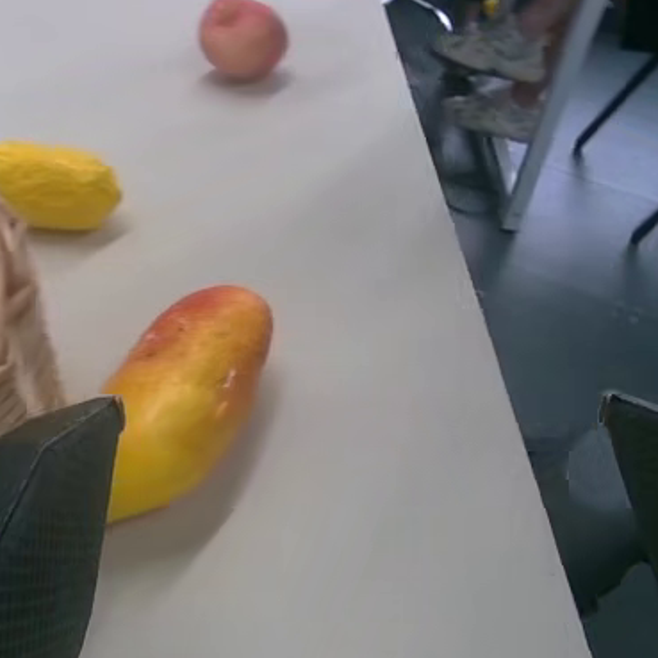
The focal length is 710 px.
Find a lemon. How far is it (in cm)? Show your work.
Location: (63, 188)
Opposite edges: (41, 228), (52, 146)
Size in the image = sqrt((52 - 41)**2 + (228 - 146)**2) = 83 px
True size ~ 4.3 cm
Depth = focal length * true size / size in the image = 710 * 4.3 / 83 = 36.8 cm
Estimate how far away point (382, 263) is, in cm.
38.9
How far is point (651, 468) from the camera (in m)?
0.091
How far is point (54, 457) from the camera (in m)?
0.075
